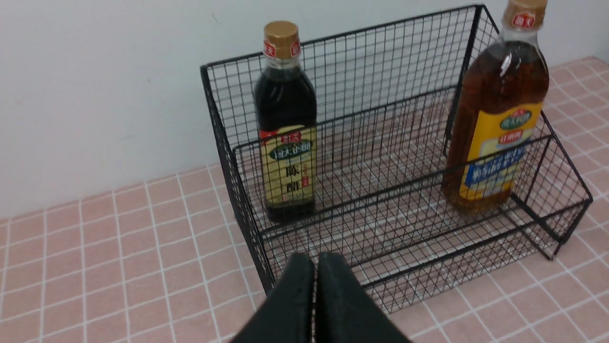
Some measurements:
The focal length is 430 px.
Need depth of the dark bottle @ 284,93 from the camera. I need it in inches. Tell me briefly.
From the lens, the dark bottle @ 284,93 is about 17.0in away.
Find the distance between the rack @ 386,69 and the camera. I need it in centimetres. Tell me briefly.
The rack @ 386,69 is at a depth of 69.9cm.
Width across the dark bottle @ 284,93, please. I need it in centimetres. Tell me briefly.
The dark bottle @ 284,93 has a width of 6.3cm.
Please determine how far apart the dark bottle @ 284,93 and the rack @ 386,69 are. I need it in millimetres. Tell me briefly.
The dark bottle @ 284,93 and the rack @ 386,69 are 320mm apart.
